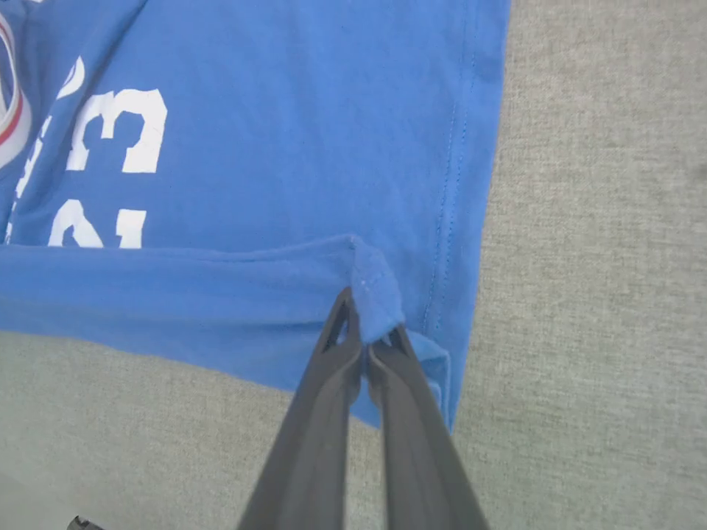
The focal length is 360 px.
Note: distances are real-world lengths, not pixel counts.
| direct distance the point at <132, 354>–the point at <426, 165> | 0.185 meters |
| closer to viewer the point at <52, 430> vs the point at <524, 42> | the point at <524, 42> |
| lens-to-point at <579, 144> distance | 0.131 meters |
| the point at <426, 165> depth estimate | 0.149 meters |
| d(the point at <115, 89>, the point at <524, 42>) | 0.234 meters |
| distance the point at <579, 144> to the point at <219, 302> | 0.158 meters |
| closer: the point at <115, 89> or the point at <219, 302> | the point at <219, 302> |
